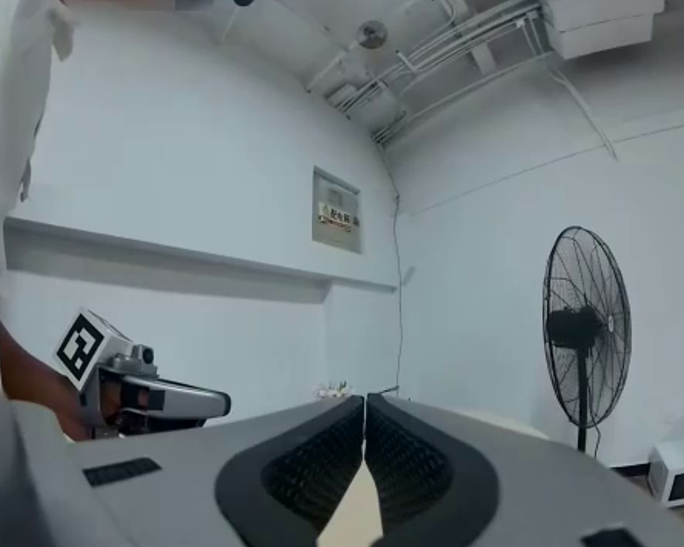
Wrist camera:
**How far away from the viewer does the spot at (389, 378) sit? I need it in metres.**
1.66 m

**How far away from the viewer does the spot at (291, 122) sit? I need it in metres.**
1.54 m

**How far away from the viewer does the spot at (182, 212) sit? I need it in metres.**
0.97 m

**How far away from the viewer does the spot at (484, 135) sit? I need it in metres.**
1.58 m

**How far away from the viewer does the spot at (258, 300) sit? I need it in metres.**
1.27 m

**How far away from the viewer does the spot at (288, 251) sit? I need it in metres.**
1.30 m

